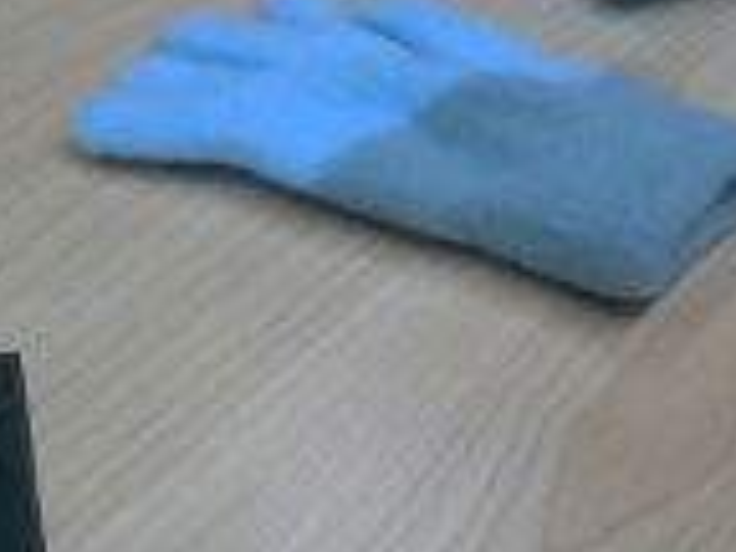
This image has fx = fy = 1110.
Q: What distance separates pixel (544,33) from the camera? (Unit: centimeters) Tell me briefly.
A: 27.0 cm or so.
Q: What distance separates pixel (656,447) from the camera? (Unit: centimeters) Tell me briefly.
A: 16.3 cm or so.
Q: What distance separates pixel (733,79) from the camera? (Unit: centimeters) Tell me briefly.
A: 25.1 cm or so.
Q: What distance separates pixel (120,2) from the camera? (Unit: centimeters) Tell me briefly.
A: 28.6 cm or so.
